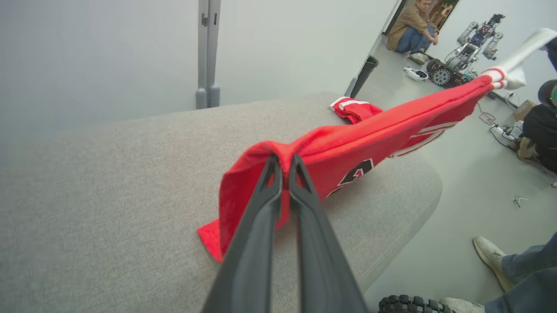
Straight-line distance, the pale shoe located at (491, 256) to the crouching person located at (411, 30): 309.8 centimeters.
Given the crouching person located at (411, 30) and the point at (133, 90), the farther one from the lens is the crouching person located at (411, 30).
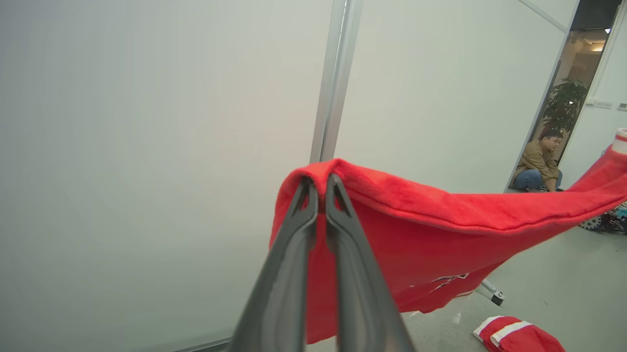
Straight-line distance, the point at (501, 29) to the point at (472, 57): 10.8 centimeters.
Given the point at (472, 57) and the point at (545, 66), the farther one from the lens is the point at (545, 66).
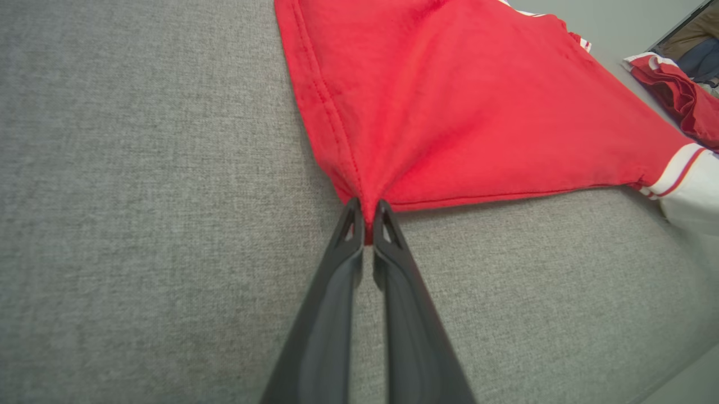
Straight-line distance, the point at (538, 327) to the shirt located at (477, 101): 14.9 centimeters.
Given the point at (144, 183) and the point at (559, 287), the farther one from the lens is the point at (559, 287).
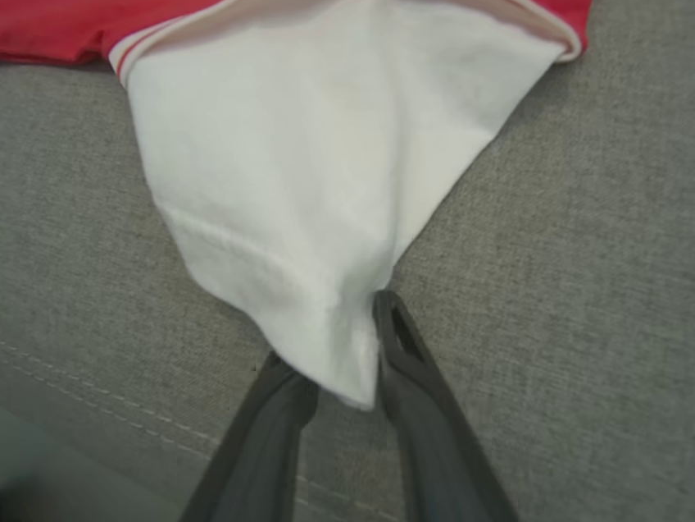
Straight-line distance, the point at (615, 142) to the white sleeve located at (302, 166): 8.2 centimeters.
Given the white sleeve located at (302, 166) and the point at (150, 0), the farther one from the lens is the point at (150, 0).
